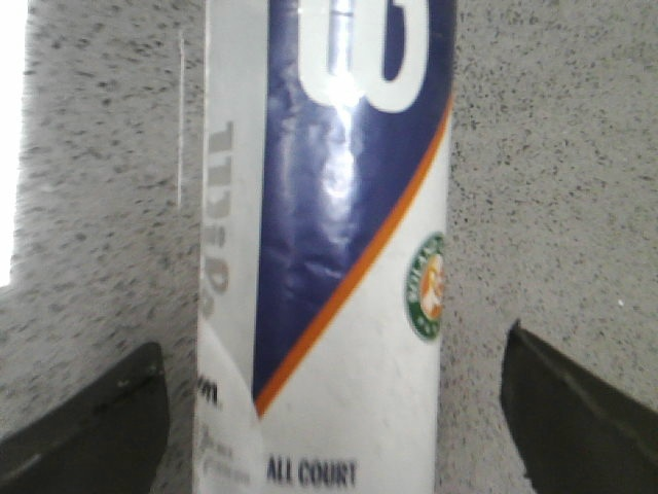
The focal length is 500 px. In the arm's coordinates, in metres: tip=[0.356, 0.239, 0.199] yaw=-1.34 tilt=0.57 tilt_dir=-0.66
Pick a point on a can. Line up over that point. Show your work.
Can: at (327, 92)
Where the gripper would land: (338, 374)
Gap right in the picture ≈ -0.019 m
Gap up in the picture ≈ 0.053 m
Picture right, in the arm's axes = (cos(yaw), sin(yaw)) = (cos(-1.34), sin(-1.34)) = (0.229, -0.973)
Picture up, in the arm's axes = (-sin(yaw), cos(yaw)) = (0.973, 0.229)
Move = gap right × picture right + gap up × picture up = -0.019 × (0.229, -0.973) + 0.053 × (0.973, 0.229) = (0.047, 0.031) m
Goal = tip + move = (0.356, 0.239) + (0.047, 0.031) = (0.403, 0.270) m
Distance to move = √(0.047² + 0.031²) = 0.056 m
Lined up before moving (within 0.02 m)? 0.056 ≥ 0.02, so no
